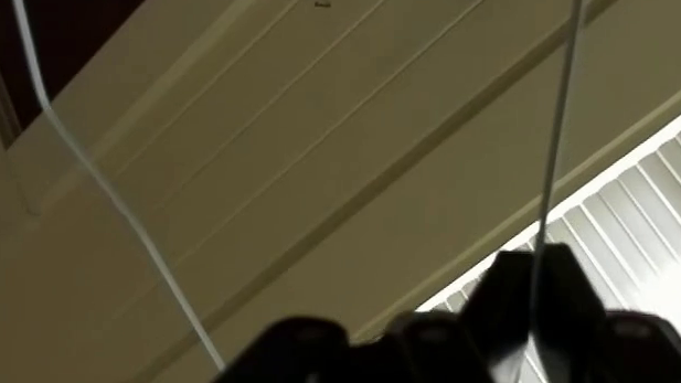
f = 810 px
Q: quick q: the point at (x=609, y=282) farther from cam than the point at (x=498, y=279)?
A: yes
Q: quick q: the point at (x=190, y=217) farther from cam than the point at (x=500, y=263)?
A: yes
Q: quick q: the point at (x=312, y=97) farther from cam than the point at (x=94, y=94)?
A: no
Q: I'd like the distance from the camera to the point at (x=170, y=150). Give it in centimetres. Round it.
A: Roughly 108 centimeters from the viewpoint.
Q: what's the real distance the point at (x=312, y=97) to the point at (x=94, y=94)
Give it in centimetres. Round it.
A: About 37 centimeters, straight-line.
